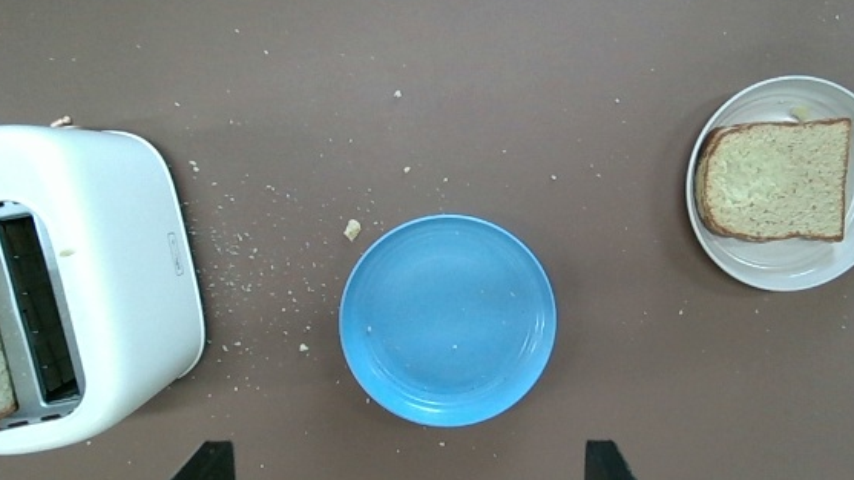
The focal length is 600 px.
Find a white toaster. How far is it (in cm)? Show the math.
Position in the image: (71, 215)
Endpoints: (72, 128), (87, 438)
Size in pixels = √((87 − 72)² + (438 − 128)²) = 310 px
Real size ≈ 21.6 cm
Depth = focal length × real size ÷ size in pixels = 600 × 21.6 ÷ 310 = 41.8 cm
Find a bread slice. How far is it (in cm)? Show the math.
Position in the image: (770, 183)
Endpoints: (695, 180), (845, 180)
Size in pixels = 845 − 695 = 150 px
Real size ≈ 14.1 cm
Depth = focal length × real size ÷ size in pixels = 600 × 14.1 ÷ 150 = 56.4 cm
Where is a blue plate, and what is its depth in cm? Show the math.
Position in the image: (446, 313)
Endpoints: (372, 396), (523, 244)
Size in pixels = √((523 − 372)² + (396 − 244)²) = 214 px
Real size ≈ 19.7 cm
Depth = focal length × real size ÷ size in pixels = 600 × 19.7 ÷ 214 = 55.2 cm
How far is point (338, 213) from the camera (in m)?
0.55
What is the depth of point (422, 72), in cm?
54.3
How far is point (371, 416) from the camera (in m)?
0.57
